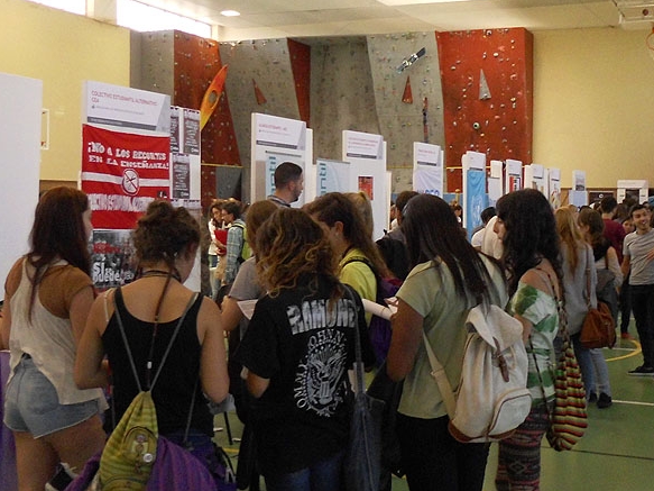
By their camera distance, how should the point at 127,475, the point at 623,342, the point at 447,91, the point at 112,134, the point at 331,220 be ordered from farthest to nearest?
the point at 447,91 → the point at 623,342 → the point at 112,134 → the point at 331,220 → the point at 127,475

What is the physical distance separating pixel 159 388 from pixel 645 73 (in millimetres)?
18694

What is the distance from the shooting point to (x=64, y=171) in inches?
627

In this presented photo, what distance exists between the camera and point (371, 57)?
19.6 meters

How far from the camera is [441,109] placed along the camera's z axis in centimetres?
1892

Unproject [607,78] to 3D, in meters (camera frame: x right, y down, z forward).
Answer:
(6.11, -3.64, 19.36)

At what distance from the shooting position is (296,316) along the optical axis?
2.49 meters

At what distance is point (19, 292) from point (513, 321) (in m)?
1.52

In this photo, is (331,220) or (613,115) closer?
(331,220)

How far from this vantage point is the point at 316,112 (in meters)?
21.1

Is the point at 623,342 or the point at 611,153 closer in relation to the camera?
the point at 623,342

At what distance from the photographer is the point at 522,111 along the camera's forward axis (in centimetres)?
1846

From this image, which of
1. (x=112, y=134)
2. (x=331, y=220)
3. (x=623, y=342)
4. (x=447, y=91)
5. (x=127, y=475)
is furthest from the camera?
(x=447, y=91)

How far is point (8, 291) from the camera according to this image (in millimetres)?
2965

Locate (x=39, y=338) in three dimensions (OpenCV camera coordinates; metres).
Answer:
(-0.88, 0.29, 2.78)

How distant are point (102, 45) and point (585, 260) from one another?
43.6 ft

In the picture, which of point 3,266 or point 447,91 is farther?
point 447,91

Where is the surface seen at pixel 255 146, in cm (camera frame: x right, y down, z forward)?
(-50, -69, 635)

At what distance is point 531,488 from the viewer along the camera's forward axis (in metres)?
2.92

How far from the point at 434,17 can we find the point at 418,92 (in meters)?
1.64

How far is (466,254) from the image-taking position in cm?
260

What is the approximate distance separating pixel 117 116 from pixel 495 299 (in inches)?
108

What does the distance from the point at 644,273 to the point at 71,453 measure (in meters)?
5.59
